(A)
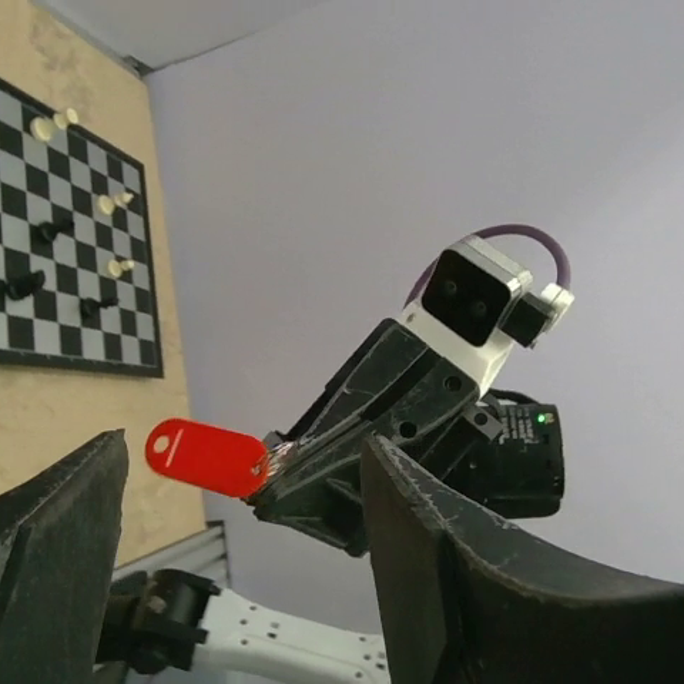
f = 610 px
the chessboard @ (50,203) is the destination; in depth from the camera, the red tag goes farther
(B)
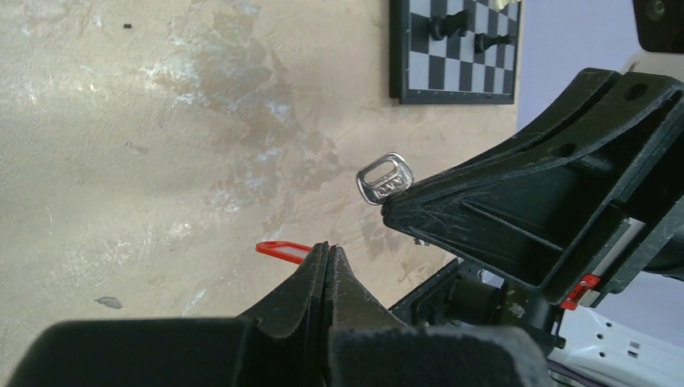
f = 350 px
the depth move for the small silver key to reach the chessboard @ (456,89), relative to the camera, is farther
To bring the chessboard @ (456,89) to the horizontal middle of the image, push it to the left.
